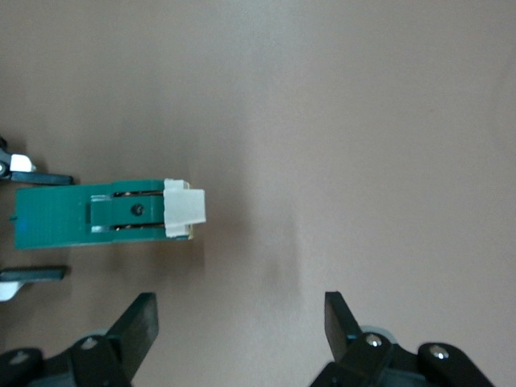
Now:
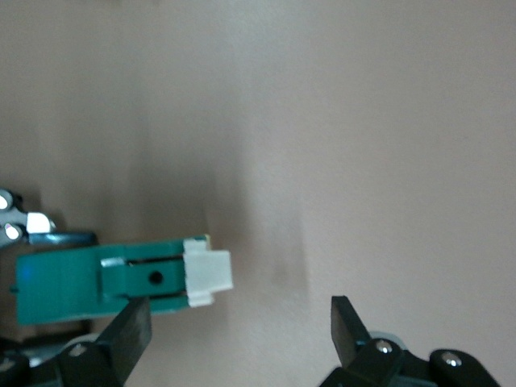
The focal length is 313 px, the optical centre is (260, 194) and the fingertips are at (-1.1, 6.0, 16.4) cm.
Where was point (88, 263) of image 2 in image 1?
[79, 198]
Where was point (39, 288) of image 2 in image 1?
[34, 217]
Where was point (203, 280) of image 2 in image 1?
[180, 214]
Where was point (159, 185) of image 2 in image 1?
[147, 139]
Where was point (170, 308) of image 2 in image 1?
[149, 237]
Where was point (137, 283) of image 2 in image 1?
[121, 214]
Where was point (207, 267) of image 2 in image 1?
[184, 202]
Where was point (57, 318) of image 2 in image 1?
[50, 245]
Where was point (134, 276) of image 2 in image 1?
[118, 208]
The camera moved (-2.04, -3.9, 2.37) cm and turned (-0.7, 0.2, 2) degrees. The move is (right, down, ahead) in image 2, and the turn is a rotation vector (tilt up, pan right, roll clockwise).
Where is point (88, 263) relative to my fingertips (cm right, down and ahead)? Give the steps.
Same point in image 1: (79, 198)
Lens distortion: small
Without the rotation = (79, 198) rotated by (0.7, -0.2, -2) degrees = (78, 201)
Shift in y = 201 − 263 = -62 px
Pixels from centre = 201 − 194 = 7 px
Depth = (focal length × move down − pixels from centre × move ahead) ÷ shift = (313 × (-3.9) − 7 × 2.37) ÷ (-62) = (-1220.7 − 16.59) ÷ (-62) = -1237.29 ÷ (-62) = 20.0 cm
Right of the camera = (x − centre x) × depth ÷ focal length = (88 − 260) × 20.0 ÷ 313 = -11.0 cm
Down from the camera = (y − centre y) × depth ÷ focal length = (263 − 194) × 20.0 ÷ 313 = 4.4 cm
Offset = (right, down, depth) − fingertips = (-11.0, 4.4, 20.0) − (-1.1, 6.0, 16.4) = (-9.9, -1.6, 3.6) cm
Between the fingers? no
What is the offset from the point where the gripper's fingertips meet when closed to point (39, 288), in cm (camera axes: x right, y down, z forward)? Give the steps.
Same point in image 1: (34, 217)
Lens distortion: small
Without the rotation = (34, 217) rotated by (0.7, -0.2, -2) degrees = (33, 221)
Shift in y = 221 − 288 = -67 px
Pixels from centre = 221 − 194 = 27 px
Depth = (focal length × move down − pixels from centre × move ahead) ÷ shift = (313 × (-3.9) − 27 × 2.37) ÷ (-67) = (-1220.7 − 63.99) ÷ (-67) = -1284.69 ÷ (-67) = 19.2 cm
Right of the camera ≈ -13.8 cm
Down from the camera ≈ 5.8 cm
Offset = (right, down, depth) − fingertips = (-13.8, 5.8, 19.2) − (-1.1, 6.0, 16.4) = (-12.7, -0.2, 2.8) cm
Between the fingers? no
